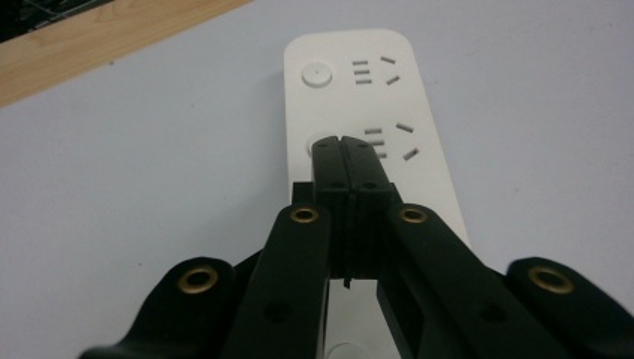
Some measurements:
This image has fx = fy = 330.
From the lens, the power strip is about 16 centimeters away.
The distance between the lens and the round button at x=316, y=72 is 17 centimeters.
